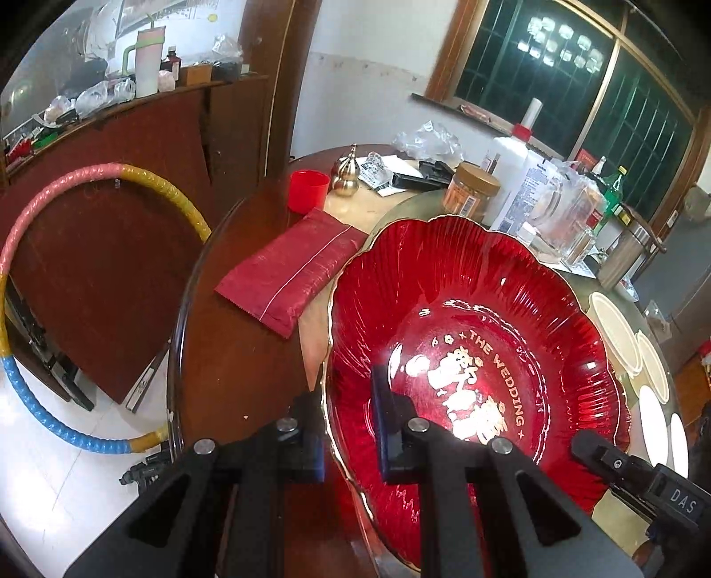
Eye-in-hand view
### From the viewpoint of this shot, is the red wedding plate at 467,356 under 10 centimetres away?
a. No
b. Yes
a

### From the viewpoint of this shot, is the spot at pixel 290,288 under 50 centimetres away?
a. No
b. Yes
b

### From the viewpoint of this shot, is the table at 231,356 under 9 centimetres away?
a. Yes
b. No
b

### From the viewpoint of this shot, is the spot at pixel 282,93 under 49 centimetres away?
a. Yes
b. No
b

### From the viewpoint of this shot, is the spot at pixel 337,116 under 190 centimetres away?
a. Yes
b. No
a

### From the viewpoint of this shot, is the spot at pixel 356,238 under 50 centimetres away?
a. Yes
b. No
a

